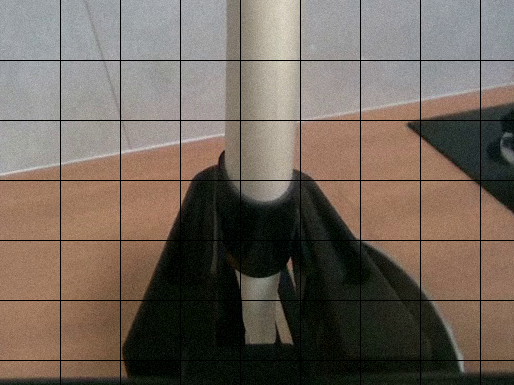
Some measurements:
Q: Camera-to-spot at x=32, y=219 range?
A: 47.1 cm
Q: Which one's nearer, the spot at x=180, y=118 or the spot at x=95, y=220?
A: The spot at x=95, y=220
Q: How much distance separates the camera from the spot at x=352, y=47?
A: 64.7 cm
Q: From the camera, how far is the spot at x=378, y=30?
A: 64.1 cm
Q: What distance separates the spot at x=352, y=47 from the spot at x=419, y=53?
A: 14.7 cm
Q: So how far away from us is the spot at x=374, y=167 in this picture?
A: 59.1 cm
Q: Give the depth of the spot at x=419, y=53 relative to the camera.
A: 69.7 cm
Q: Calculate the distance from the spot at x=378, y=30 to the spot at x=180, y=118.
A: 38.7 cm
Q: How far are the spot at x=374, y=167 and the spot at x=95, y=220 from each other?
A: 44.2 cm
